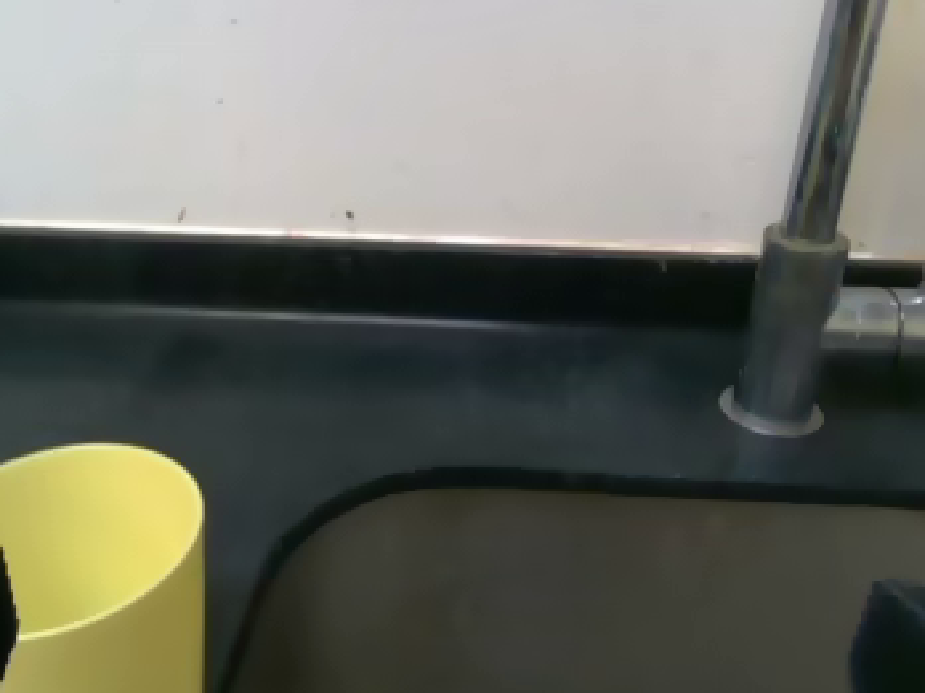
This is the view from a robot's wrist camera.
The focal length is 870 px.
Which direction, right or left, must x grow across the image so that the yellow cup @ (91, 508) gets a larger x than the tap?

Left.

Turned upside down, would this picture show the yellow cup on the gripper's right?

Yes.

If you crop this photo a little at a time from the top edge, which of the tap or the yellow cup gets cut off first?

The tap.

I want a half-size crop that excludes the tap. Which half do I discard, left or right?

Right.

Measuring distance in pixels from the image's bottom edge, which of the yellow cup or the tap is farther?

The tap.

